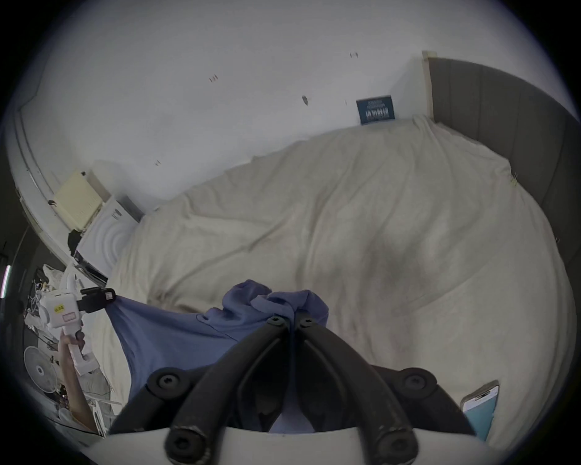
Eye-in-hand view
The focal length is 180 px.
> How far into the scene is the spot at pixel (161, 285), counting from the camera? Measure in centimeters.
44.0 centimeters
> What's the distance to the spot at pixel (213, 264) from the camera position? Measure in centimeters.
40.8 centimeters
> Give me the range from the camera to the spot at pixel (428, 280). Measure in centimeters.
21.0 centimeters
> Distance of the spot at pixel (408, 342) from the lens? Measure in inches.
6.9 inches
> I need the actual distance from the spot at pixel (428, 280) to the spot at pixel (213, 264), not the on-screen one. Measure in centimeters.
45.1 centimeters
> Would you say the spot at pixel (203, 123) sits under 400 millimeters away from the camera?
No
